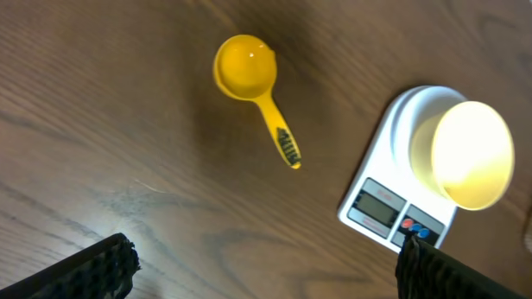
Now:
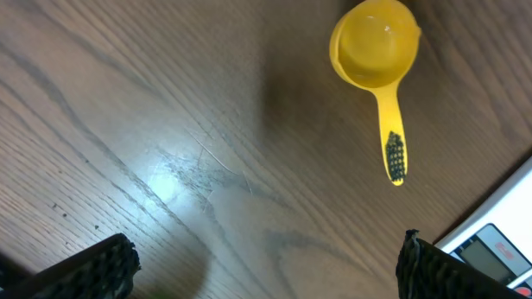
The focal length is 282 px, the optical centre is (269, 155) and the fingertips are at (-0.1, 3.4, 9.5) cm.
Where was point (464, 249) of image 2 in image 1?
[358, 202]
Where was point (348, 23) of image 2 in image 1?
[221, 56]
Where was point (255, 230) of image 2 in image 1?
[193, 237]
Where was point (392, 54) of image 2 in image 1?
[260, 72]
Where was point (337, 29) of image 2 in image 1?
[214, 61]
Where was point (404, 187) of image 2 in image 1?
[302, 169]
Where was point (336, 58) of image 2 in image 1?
[219, 82]
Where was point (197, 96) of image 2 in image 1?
[113, 135]
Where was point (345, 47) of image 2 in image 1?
[224, 73]
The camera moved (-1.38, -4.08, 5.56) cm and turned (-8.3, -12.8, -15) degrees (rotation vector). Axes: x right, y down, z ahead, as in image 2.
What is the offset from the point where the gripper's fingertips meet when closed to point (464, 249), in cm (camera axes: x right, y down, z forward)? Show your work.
In image 1: (358, 202)
Lens distortion: small
Corrected for the turn = (358, 202) rotated by (8.3, 12.8, 15) degrees = (419, 195)
Parallax in y = 195 - 249 = -54 px
Pixels from centre = 195 - 155 = 40 px
Depth = (focal length × move down - pixels from centre × move ahead) / parallax = (282 × (-4.08) - 40 × 5.56) / (-54) = (-1150.56 - 222.4) / (-54) = -1372.96 / (-54) = 25.4 cm
Right of the camera ≈ 17.8 cm
Down from the camera ≈ 8.5 cm
Offset = (right, down, depth) - fingertips = (17.8, 8.5, 25.4) - (-0.1, 3.4, 9.5) = (17.9, 5.1, 15.9) cm
Between the fingers? no
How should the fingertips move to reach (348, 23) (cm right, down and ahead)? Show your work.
In image 1: (221, 56)
Lens distortion: small
Corrected for the turn = (221, 56) rotated by (8.3, 12.8, 15) degrees = (317, 7)
Parallax in x = 317 - 348 = -31 px
Pixels from centre = 317 - 269 = 48 px
Depth = (focal length × move right - pixels from centre × move ahead) / parallax = (282 × (-1.38) - 48 × 5.56) / (-31) = (-389.16 - 266.88) / (-31) = -656.04 / (-31) = 21.2 cm
Right of the camera = (x - centre x) × depth / focal length = (348 - 269) × 21.2 / 282 = 5.9 cm
Down from the camera = (y - centre y) × depth / focal length = (23 - 155) × 21.2 / 282 = -9.9 cm
Offset = (right, down, depth) - fingertips = (5.9, -9.9, 21.2) - (-0.1, 3.4, 9.5) = (6.0, -13.3, 11.7) cm
Between the fingers? no
